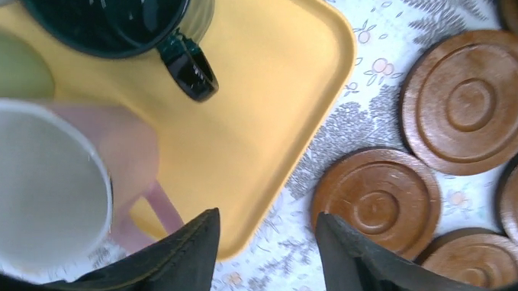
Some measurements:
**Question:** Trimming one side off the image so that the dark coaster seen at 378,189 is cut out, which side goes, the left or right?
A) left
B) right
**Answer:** B)

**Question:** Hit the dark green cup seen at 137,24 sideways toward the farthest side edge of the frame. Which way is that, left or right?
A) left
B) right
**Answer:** B)

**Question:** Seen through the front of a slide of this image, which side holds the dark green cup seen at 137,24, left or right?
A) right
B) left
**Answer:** B)

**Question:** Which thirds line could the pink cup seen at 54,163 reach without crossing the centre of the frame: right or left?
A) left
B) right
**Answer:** A)

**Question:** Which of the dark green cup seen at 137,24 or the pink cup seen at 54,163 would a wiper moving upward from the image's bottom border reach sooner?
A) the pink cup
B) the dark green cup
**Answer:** A)

